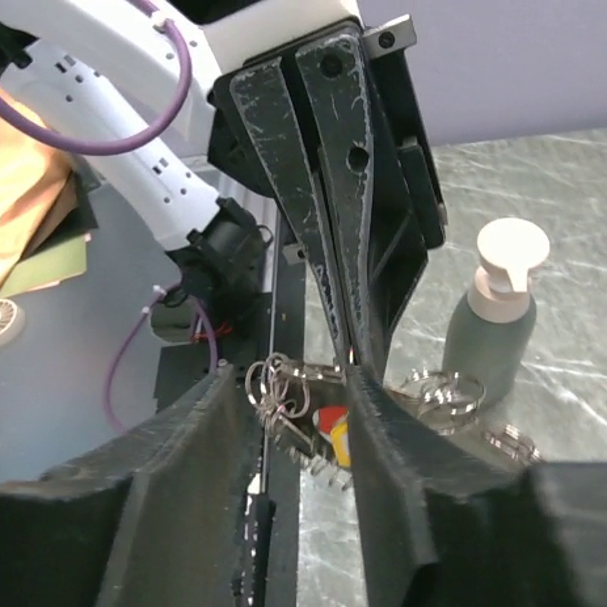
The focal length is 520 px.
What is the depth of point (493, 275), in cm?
35.9
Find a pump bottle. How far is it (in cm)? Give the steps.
Pixel: (494, 317)
Opposite edges: (461, 300), (534, 325)
Size in pixels = sqrt((534 - 461)^2 + (325 - 300)^2) = 77 px
Physical size ≈ 6.4 cm
Distance = focal length * physical size / size in pixels = 520 * 6.4 / 77 = 43.2 cm
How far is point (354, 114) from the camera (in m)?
0.177
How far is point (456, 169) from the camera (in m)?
0.698
